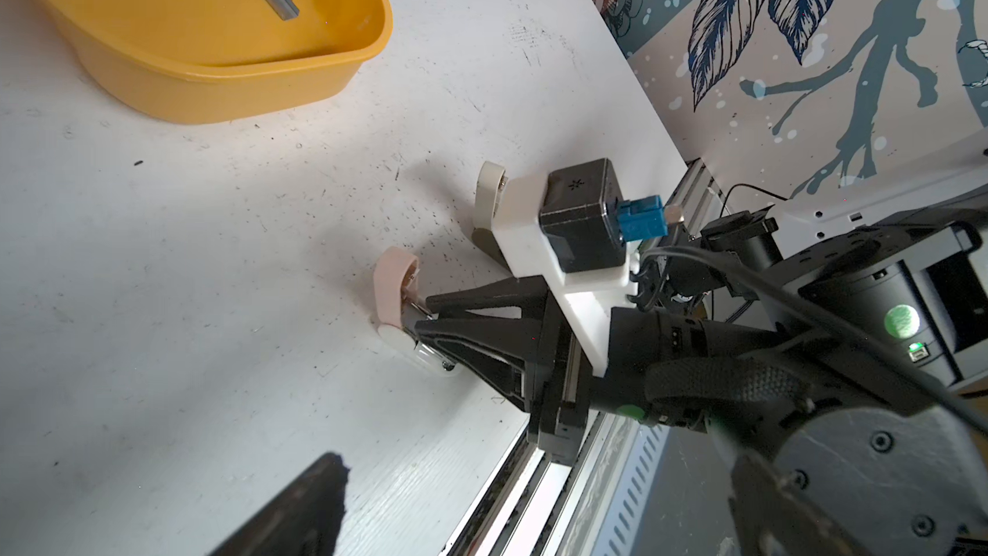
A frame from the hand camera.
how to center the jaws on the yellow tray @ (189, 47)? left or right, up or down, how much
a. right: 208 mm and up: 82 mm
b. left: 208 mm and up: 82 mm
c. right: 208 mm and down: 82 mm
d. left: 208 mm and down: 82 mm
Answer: b.
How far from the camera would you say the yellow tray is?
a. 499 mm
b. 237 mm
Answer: b.
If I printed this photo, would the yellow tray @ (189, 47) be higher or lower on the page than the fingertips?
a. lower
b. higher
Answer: b.
